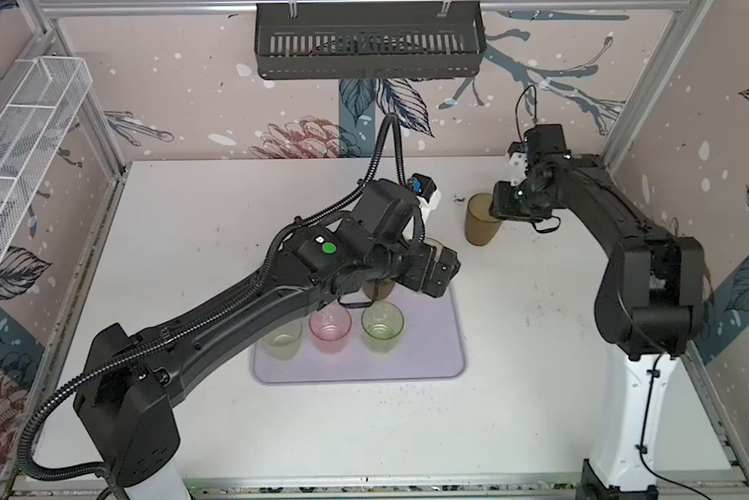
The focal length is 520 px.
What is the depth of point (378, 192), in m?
0.580
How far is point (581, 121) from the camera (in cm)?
119.0
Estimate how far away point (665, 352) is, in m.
0.593
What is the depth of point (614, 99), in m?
1.142
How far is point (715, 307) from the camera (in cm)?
91.6
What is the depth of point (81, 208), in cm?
117.0
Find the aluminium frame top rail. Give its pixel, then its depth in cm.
(54, 1), 93.5 cm
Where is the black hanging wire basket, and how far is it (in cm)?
(444, 40), 95.2 cm
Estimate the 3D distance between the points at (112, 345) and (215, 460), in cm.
46.6
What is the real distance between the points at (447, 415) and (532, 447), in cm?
13.9
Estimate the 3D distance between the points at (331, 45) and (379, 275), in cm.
60.8
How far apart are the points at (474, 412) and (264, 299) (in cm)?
53.2
